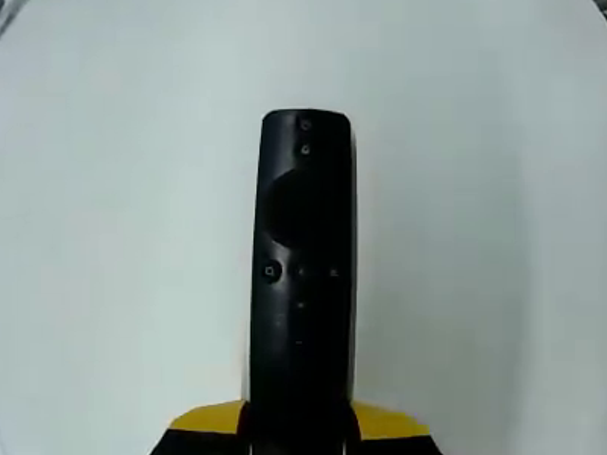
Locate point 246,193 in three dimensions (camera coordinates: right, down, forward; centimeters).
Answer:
(-2.4, -1.4, 13.1)

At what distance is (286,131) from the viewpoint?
116 millimetres

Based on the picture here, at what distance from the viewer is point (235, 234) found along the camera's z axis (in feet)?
0.421

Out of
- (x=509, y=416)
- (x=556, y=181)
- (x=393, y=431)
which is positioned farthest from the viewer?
(x=556, y=181)

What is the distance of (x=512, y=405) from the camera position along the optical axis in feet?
0.375

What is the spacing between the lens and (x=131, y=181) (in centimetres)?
13.2

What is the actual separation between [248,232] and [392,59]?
0.113 metres

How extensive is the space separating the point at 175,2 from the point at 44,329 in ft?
0.673

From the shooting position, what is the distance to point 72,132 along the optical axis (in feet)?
0.451

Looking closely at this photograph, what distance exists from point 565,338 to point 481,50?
170 mm

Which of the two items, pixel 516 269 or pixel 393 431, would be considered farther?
pixel 516 269

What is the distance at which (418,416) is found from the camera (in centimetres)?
11.5

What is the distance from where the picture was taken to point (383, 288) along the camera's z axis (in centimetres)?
12.5

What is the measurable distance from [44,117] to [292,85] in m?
0.152

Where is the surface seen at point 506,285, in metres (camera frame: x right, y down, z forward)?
(0.094, 0.026, 0.125)

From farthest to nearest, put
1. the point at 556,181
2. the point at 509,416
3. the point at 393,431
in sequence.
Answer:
the point at 556,181, the point at 509,416, the point at 393,431

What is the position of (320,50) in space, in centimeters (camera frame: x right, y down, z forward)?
(0.9, -9.0, 14.5)

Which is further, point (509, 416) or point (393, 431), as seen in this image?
point (509, 416)

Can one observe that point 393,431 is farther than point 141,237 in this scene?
No

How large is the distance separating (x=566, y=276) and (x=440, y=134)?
10.2cm

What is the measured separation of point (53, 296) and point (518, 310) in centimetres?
22.7

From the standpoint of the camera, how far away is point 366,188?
0.132 meters

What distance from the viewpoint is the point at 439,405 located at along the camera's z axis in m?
0.115
